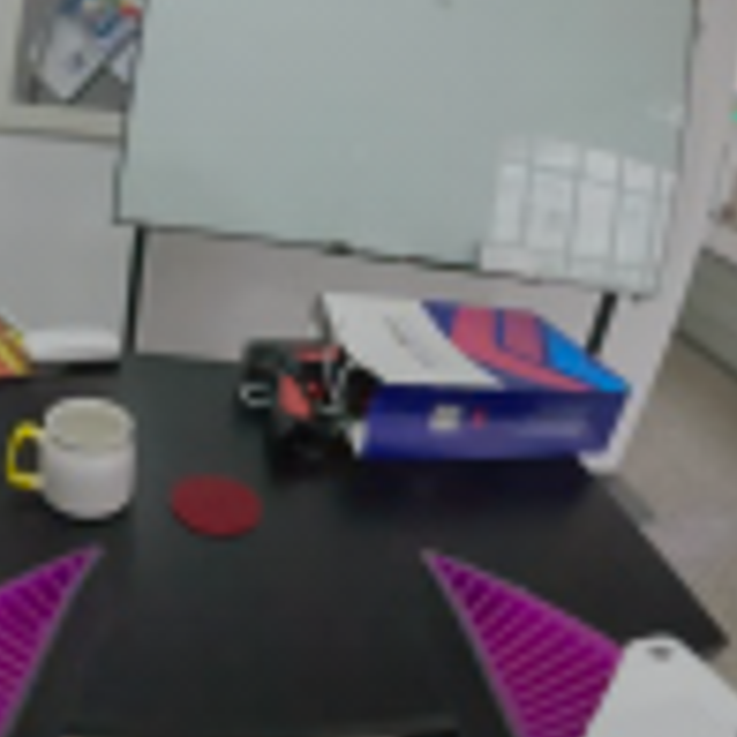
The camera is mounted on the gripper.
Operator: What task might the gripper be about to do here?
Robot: Possibly moving the mug onto the coaster
Operator: camera-to-whiteboard at (402,26) minus camera-to-white mug at (78,454)?
Robot: 56.8 cm
Operator: The dark table at (327,605) or the colourful box at (477,364), which one's closer?
Robot: the dark table
Operator: Could you figure out which of point (357,71) and point (530,229) is farther away?
Robot: point (530,229)
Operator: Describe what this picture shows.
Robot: A gripper with purple ribbed fingers is over a black table holding a white mug with a yellow handle, a flat red disc and an open colourful box with dark items at its opening, with a whiteboard behind.
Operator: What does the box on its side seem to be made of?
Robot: It seems to be made of printed cardboard.
